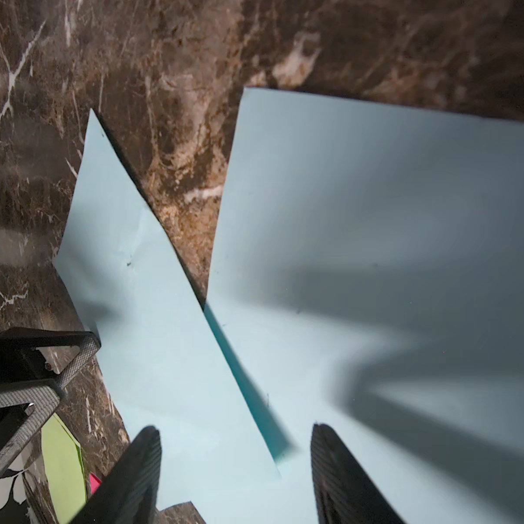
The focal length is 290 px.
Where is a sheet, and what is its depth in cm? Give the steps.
Location: (170, 383)
Endpoints: (79, 170), (218, 490)
Apparent size = √((218 - 79)² + (490 - 170)²) = 349 px
Real size ≈ 20.9 cm
Depth = focal length × real size / apparent size = 290 × 20.9 / 349 = 17.4 cm
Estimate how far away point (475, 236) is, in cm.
7.1
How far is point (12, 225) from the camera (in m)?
0.36
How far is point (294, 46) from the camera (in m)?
0.09
